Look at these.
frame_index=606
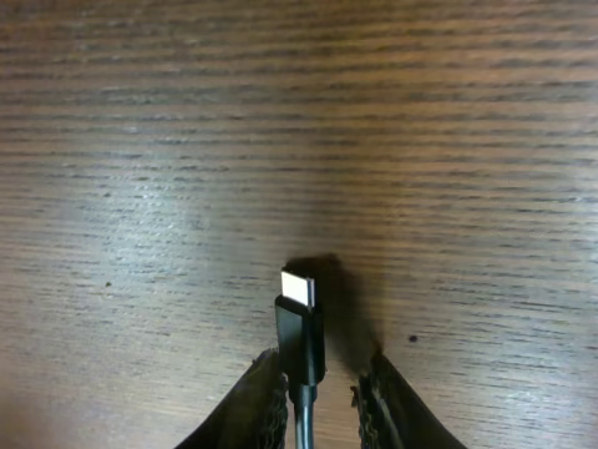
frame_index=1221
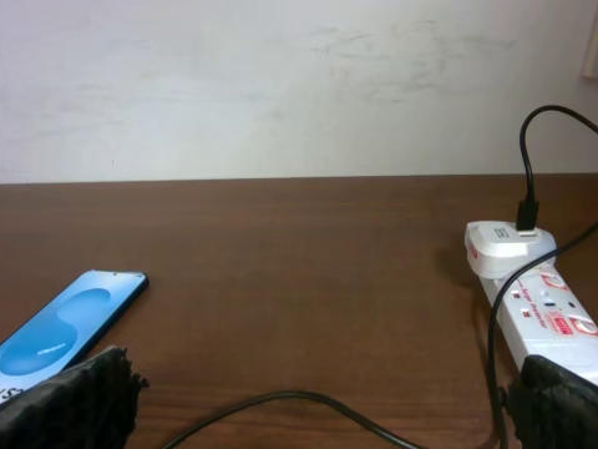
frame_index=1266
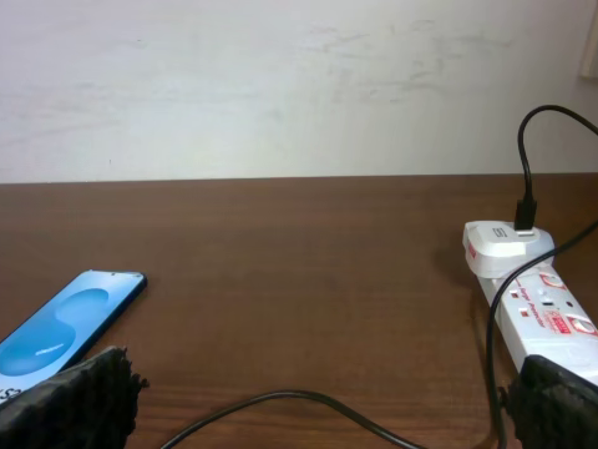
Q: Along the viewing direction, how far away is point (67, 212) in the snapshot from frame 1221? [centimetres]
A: 57.9 cm
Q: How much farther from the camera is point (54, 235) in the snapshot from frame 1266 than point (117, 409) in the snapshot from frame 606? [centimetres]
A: 37.9 cm
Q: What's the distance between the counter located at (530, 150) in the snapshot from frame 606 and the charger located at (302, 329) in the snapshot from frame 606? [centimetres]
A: 5.4 cm
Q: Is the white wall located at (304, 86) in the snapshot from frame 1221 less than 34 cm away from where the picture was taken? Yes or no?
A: no
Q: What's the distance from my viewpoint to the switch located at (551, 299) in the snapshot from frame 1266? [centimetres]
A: 31.1 cm
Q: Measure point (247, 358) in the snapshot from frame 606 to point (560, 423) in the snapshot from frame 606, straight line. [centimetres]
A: 7.9 cm
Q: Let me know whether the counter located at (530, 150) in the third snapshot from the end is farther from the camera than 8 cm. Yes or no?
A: no
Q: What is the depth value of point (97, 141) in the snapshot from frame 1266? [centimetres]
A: 63.6 cm
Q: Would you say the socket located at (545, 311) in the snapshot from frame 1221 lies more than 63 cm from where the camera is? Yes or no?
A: no
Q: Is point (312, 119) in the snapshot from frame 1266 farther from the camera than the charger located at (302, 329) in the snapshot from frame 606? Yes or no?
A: yes
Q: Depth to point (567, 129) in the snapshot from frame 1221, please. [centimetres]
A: 56.3 cm
